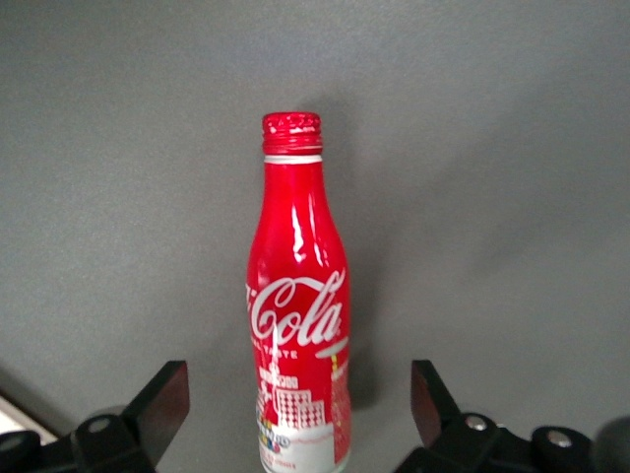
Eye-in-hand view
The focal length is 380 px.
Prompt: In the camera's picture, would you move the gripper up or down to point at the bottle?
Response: Go up.

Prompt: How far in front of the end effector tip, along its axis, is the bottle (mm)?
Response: 11 mm more.

